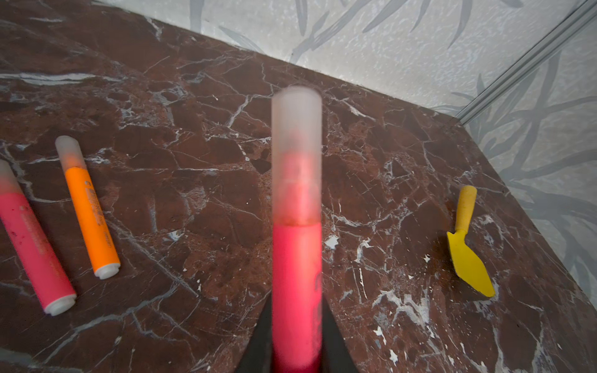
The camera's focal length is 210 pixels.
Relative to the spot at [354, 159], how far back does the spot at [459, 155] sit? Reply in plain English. 16.7 cm.
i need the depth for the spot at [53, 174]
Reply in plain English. The spot at [53, 174] sits about 19.0 cm away.
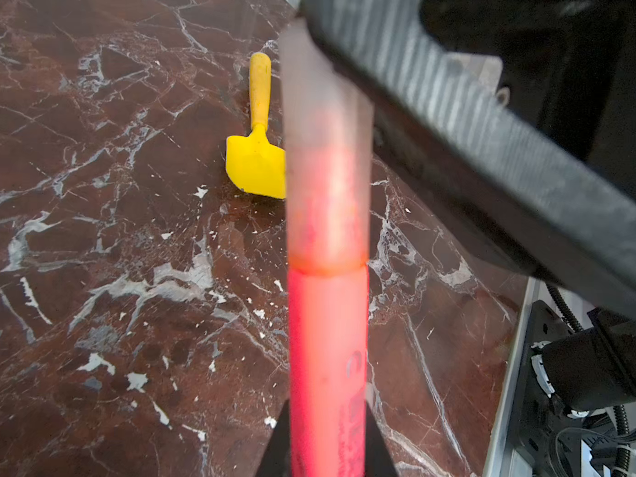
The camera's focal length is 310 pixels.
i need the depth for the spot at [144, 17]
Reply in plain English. The spot at [144, 17] sits about 36.4 cm away.
